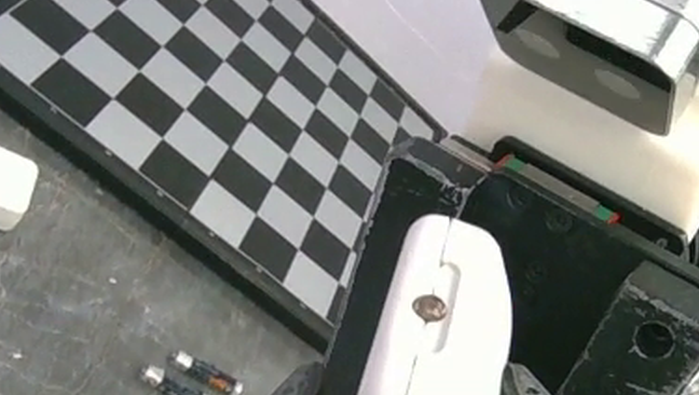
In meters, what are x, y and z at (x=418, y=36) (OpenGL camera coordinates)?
(0.067, 0.151, -0.778)

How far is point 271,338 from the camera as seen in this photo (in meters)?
0.50

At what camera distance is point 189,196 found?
1.604ft

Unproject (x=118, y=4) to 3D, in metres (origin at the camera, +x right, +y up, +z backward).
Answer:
(-0.146, 0.121, -0.544)

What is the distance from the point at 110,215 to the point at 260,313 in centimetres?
10.5

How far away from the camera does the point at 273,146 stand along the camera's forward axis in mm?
568

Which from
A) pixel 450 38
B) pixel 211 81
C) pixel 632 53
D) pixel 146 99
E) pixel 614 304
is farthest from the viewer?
pixel 450 38

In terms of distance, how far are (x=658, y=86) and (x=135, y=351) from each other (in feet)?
1.14

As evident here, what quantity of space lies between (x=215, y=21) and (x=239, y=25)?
2.5 cm

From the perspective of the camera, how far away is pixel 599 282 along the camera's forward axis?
0.560 ft

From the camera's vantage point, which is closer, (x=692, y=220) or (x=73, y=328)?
(x=692, y=220)

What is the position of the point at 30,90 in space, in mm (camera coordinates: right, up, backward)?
(-170, 56, -457)

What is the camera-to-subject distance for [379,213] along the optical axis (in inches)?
7.20

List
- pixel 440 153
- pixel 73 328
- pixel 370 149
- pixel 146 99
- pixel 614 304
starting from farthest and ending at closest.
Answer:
pixel 370 149 > pixel 146 99 > pixel 73 328 > pixel 440 153 > pixel 614 304

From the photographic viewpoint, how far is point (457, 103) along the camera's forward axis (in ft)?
2.61

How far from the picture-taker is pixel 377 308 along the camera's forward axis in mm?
183

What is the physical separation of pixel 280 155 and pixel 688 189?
420 millimetres

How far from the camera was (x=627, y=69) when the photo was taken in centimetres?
14.5

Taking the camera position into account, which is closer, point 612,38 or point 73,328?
point 612,38

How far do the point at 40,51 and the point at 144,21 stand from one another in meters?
0.09

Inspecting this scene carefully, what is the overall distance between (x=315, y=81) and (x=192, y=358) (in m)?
0.28

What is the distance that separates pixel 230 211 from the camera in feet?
1.66

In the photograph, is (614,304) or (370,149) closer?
(614,304)
